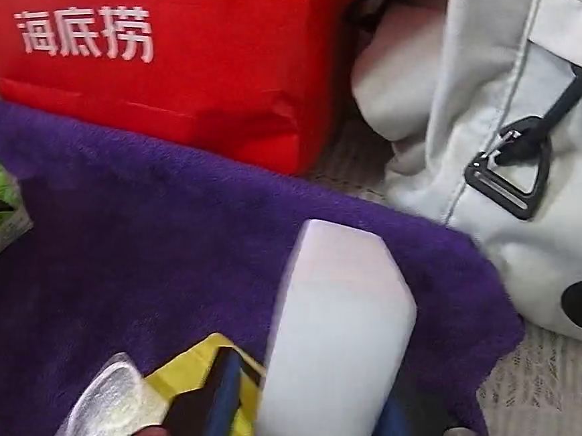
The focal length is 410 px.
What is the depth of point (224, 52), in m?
0.147
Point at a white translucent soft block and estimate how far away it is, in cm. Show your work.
Position in the image: (344, 307)
Edges: (272, 330), (400, 363)
Apparent size = sqrt((400 - 272)^2 + (363 - 330)^2) = 132 px
True size ≈ 3.0 cm
Distance from the camera = focal length * true size / apparent size = 410 * 3.0 / 132 = 9.3 cm
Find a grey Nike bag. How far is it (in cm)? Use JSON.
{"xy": [560, 108], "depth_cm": 12.2}
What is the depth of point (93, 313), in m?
0.164
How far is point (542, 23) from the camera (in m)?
0.111
